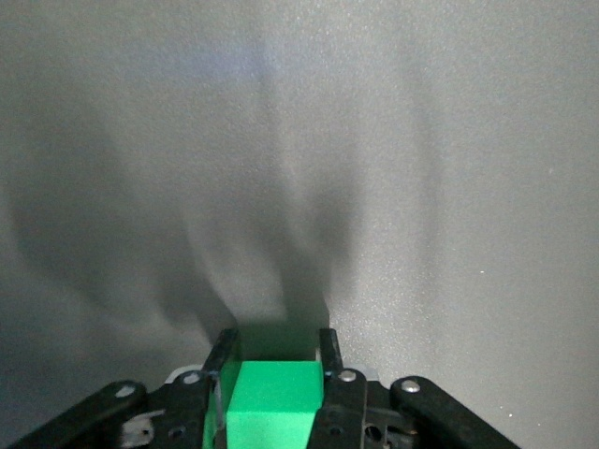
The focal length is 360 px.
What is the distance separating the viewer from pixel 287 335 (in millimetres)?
161

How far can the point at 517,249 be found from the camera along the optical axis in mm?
157

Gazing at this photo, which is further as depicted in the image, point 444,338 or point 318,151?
point 444,338

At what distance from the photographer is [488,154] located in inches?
5.70

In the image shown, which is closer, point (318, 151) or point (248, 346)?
point (318, 151)

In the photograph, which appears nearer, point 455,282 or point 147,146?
point 147,146

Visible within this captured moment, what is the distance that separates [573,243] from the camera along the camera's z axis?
0.157 meters

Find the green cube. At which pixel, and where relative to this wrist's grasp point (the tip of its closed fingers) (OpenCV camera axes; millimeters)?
(275, 404), offset (1, 0, -37)

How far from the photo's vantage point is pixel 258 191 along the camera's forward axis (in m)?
0.143

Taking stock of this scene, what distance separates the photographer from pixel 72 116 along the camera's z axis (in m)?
0.131

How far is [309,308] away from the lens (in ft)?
0.518

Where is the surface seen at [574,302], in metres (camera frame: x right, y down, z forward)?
(0.125, 0.034, 0.165)

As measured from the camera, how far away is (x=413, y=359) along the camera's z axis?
0.168 metres

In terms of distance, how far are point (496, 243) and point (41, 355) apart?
7.99 inches

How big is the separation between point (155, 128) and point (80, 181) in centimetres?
3.6

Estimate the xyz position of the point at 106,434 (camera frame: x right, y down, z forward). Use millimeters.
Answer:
(-53, 56, 97)

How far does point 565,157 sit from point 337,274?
10.5cm

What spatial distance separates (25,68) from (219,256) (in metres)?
0.095
